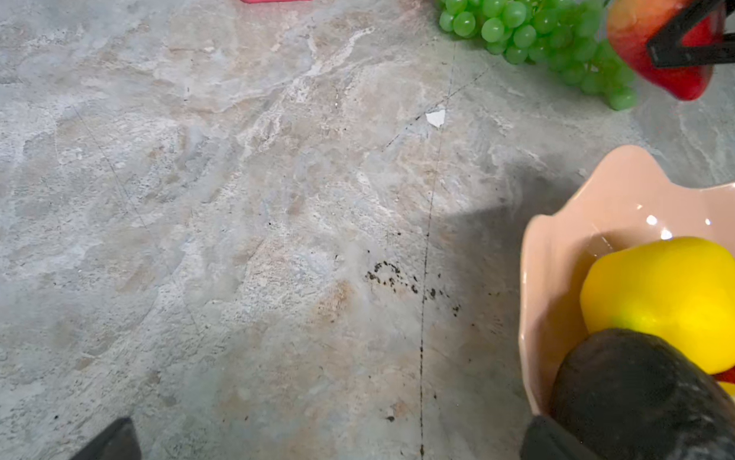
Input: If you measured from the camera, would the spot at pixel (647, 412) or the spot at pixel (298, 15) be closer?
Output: The closer one is the spot at pixel (647, 412).
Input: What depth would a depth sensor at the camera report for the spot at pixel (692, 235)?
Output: About 25.6 cm from the camera.
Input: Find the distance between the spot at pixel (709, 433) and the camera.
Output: It's about 12.7 cm away.
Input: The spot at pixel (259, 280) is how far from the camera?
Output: Looks like 22.3 cm.
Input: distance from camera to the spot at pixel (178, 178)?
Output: 24.3 cm or so.
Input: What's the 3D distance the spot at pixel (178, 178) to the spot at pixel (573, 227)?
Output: Roughly 23.4 cm in a straight line.
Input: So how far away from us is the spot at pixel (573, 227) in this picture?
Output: 22.9 cm or so.
